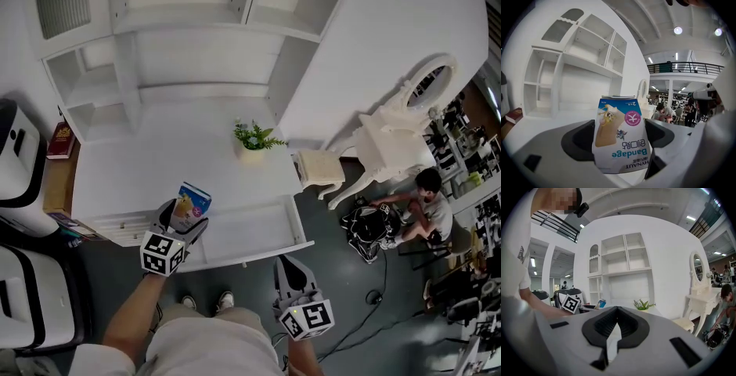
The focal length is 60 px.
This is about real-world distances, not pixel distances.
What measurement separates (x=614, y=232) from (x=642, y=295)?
153.3 cm

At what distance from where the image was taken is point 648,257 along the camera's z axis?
25.73 inches

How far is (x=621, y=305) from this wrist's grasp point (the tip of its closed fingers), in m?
0.86

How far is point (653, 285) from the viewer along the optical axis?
2.098 ft

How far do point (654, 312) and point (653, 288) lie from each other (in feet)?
0.97

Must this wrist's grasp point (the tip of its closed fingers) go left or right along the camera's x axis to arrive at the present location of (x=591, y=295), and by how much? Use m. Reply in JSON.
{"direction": "left", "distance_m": 0.454}

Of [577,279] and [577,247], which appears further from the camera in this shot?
[577,247]

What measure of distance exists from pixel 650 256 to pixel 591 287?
1.18 metres

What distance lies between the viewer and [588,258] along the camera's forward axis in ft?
2.96

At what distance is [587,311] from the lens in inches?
8.78

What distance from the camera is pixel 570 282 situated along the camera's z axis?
17.027 ft

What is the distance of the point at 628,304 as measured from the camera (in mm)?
868

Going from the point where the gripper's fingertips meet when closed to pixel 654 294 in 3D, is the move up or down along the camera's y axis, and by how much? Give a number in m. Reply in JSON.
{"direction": "down", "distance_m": 0.133}

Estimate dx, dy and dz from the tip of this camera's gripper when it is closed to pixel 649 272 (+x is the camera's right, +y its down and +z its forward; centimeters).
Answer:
(47.1, -16.5, 63.8)

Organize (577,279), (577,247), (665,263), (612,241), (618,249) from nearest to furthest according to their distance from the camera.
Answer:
(665,263) < (612,241) < (618,249) < (577,279) < (577,247)

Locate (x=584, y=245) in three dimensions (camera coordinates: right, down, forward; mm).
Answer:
(-1072, -1104, 1445)

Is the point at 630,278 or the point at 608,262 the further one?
the point at 608,262

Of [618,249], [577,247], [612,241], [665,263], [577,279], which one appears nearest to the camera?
[665,263]

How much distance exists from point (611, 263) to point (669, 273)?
3.485 ft

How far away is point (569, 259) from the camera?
2110 millimetres

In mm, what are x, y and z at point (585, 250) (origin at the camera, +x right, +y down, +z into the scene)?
(-985, -905, 1404)

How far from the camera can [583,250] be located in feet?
4.74

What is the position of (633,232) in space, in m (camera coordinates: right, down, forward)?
(0.250, -0.769, 0.719)

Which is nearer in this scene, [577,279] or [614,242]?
[614,242]

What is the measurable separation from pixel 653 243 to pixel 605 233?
1.19m

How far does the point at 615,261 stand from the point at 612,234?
76.2 centimetres

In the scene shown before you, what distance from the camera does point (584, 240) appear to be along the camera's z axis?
4.840ft
